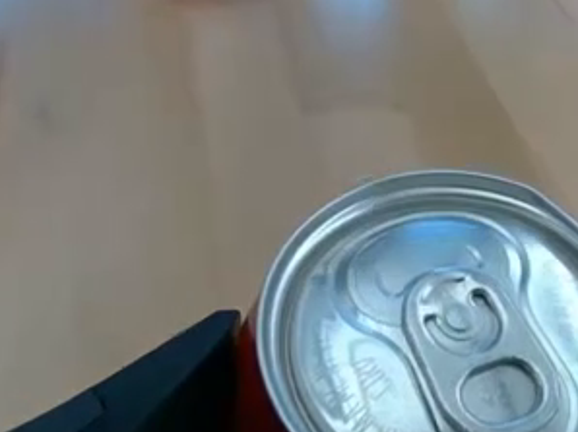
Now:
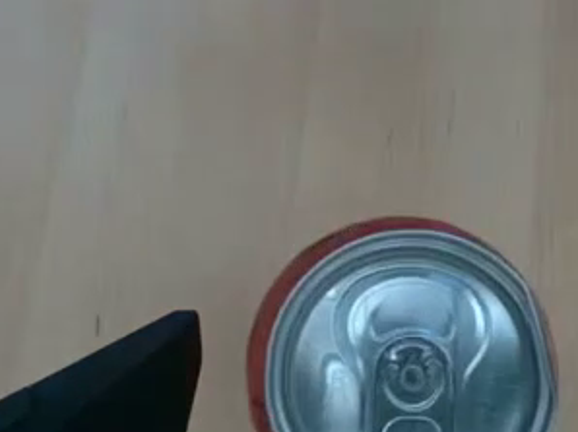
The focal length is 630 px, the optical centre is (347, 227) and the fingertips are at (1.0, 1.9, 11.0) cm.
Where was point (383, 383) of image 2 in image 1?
[426, 335]
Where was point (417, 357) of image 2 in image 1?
[452, 294]
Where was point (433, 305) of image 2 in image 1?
[440, 241]
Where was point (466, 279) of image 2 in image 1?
[465, 213]
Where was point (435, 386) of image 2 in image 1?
[492, 315]
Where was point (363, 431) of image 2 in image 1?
[432, 408]
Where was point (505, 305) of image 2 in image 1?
[519, 219]
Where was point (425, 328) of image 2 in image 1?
[444, 265]
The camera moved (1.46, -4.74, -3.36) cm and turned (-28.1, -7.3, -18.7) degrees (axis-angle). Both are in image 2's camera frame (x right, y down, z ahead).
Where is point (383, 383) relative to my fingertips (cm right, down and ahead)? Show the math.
In image 1: (426, 335)
Lens distortion: small
With the camera's turn undone = (426, 335) rotated by (28.1, 7.3, 18.7) degrees = (524, 58)
Disparity in y = 58 − 383 = -325 px
Pixels from centre = 58 − 227 = -169 px
Depth = (focal length × move down − pixels from centre × move ahead) ÷ disparity = (630 × (-4.74) − (-169) × (-3.36)) ÷ (-325) = (-2986.2 − 567.84) ÷ (-325) = -3554.04 ÷ (-325) = 10.9 cm
Right of the camera = (x − centre x) × depth ÷ focal length = (383 − 347) × 10.9 ÷ 630 = 0.6 cm
Down from the camera = (y − centre y) × depth ÷ focal length = (383 − 227) × 10.9 ÷ 630 = 2.7 cm
From the fingertips = (right, down, depth) − fingertips = (0.6, 2.7, 10.9) − (1.0, 1.9, 11.0) = (-0.4, 0.8, -0.1) cm
Would the fingertips close on that exact spot? yes
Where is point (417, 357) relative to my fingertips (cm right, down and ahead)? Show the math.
In image 1: (452, 294)
Lens distortion: small
With the camera's turn undone = (452, 294) rotated by (28.1, 7.3, 18.7) degrees = (570, 24)
Disparity in y = 24 − 357 = -333 px
Pixels from centre = 24 − 227 = -203 px
Depth = (focal length × move down − pixels from centre × move ahead) ÷ disparity = (630 × (-4.74) − (-203) × (-3.36)) ÷ (-333) = (-2986.2 − 682.08) ÷ (-333) = -3668.28 ÷ (-333) = 11.0 cm
Right of the camera = (x − centre x) × depth ÷ focal length = (417 − 347) × 11.0 ÷ 630 = 1.2 cm
Down from the camera = (y − centre y) × depth ÷ focal length = (357 − 227) × 11.0 ÷ 630 = 2.3 cm
From the fingertips = (right, down, depth) − fingertips = (1.2, 2.3, 11.0) − (1.0, 1.9, 11.0) = (0.2, 0.4, 0.0) cm
Would the fingertips close on that exact spot? yes
